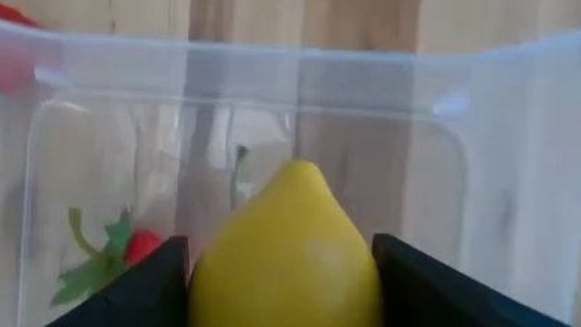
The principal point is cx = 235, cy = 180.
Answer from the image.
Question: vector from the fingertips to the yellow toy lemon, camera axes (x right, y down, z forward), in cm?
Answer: (-0.3, 0.1, -2.8)

